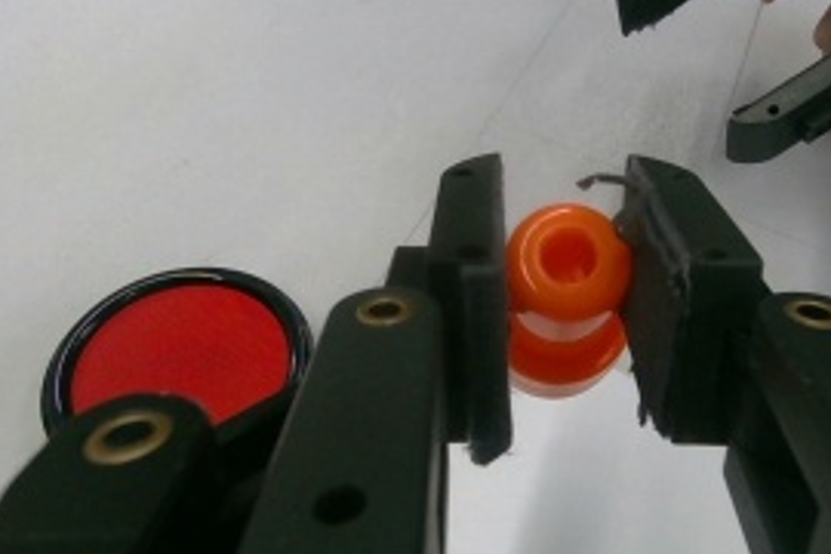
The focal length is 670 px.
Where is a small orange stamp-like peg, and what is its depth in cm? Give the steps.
Position in the image: (567, 253)
Opposite edges: (569, 204), (569, 395)
Size in the image = 395 − 204 = 191 px
Actual size ≈ 3.4 cm
Distance = focal length × actual size / size in the image = 670 × 3.4 / 191 = 11.9 cm
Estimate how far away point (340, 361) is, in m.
0.07
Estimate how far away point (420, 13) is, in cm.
31.5
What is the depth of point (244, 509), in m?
0.07
